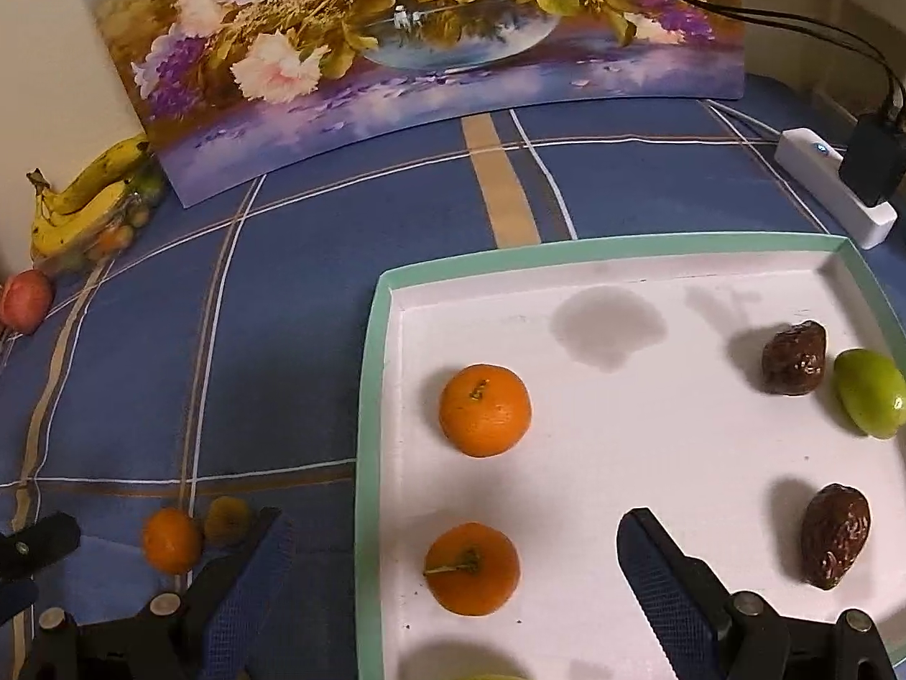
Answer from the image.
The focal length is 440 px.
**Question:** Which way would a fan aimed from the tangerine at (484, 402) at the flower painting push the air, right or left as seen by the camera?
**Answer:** left

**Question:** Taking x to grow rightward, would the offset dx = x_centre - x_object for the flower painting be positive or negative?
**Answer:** positive

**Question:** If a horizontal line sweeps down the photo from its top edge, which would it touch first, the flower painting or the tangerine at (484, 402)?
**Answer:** the flower painting

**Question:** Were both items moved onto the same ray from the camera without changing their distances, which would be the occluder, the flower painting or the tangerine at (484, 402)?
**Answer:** the tangerine

